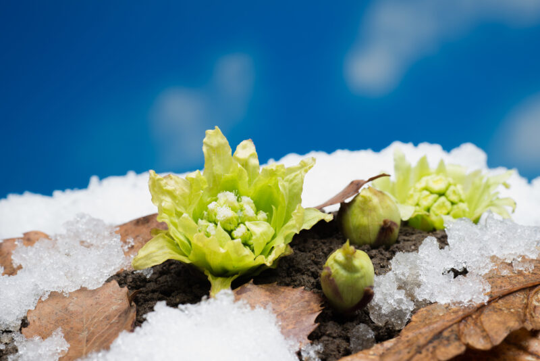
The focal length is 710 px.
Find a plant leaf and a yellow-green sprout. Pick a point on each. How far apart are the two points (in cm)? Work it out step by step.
Plant leaf: at (285, 307), depth ≈ 28.6 cm
Yellow-green sprout: at (228, 213), depth ≈ 30.1 cm
Gap in the image plane ≈ 4.4 cm
Depth gap = 30.1 − 28.6 = 1.5 cm
Straight-line distance = √(gap in the image plane² + depth gap²) = √(4.4² + 1.5²) = 4.6 cm
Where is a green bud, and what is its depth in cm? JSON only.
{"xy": [347, 279], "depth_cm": 27.7}
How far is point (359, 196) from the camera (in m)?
0.342
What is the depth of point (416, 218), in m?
0.402
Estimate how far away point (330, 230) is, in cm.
36.6
